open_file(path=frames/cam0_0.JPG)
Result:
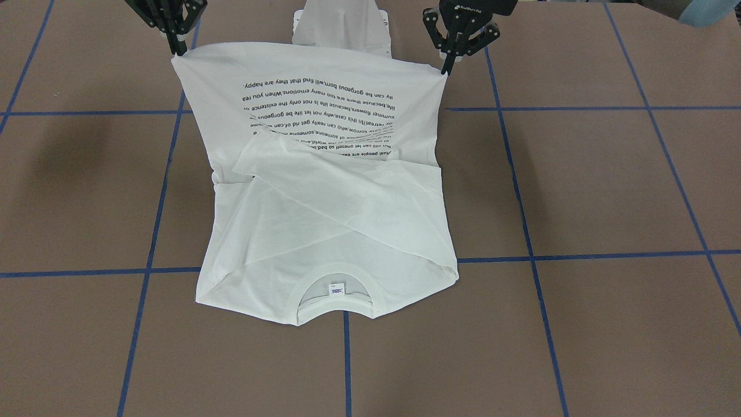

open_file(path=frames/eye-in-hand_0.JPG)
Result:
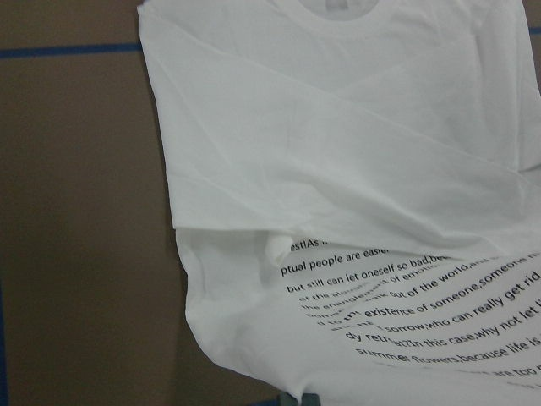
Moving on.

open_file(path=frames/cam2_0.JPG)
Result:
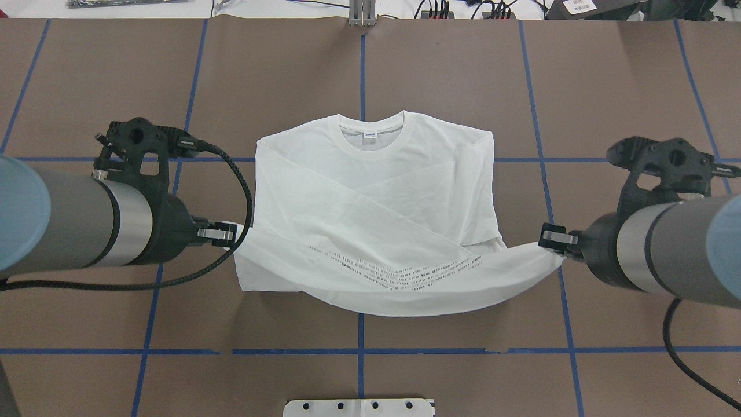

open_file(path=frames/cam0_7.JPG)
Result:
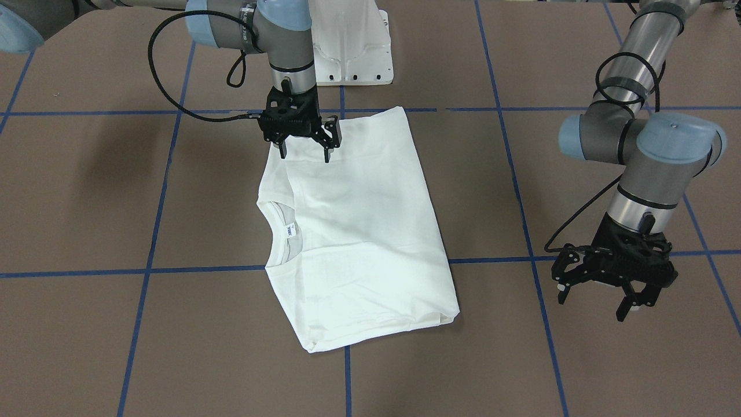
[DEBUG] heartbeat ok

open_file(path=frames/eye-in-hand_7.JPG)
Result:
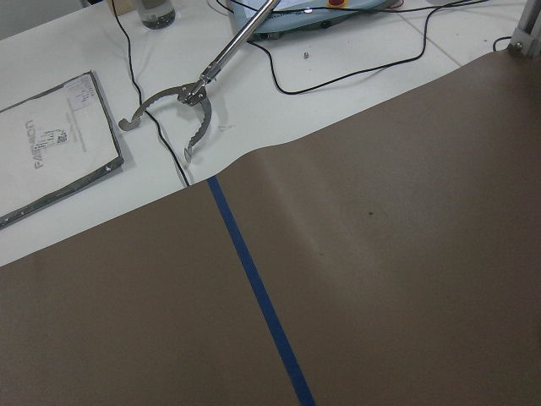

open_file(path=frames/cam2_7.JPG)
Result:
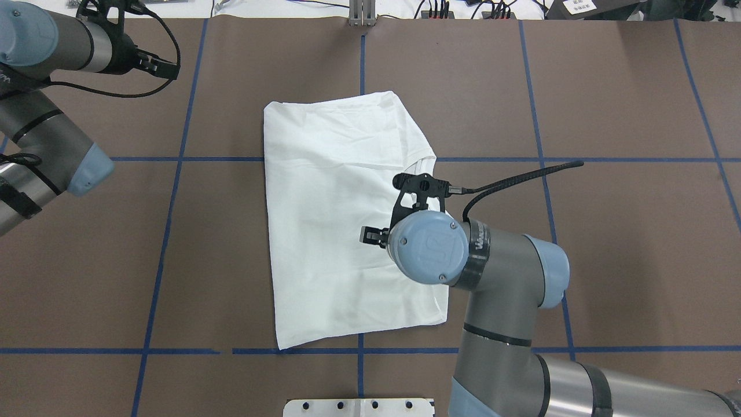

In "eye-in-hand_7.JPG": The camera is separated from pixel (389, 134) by 40.4 centimeters.
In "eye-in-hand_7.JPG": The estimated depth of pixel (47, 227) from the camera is 54.5 centimeters.
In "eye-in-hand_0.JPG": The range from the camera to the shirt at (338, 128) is 42.2 centimeters.
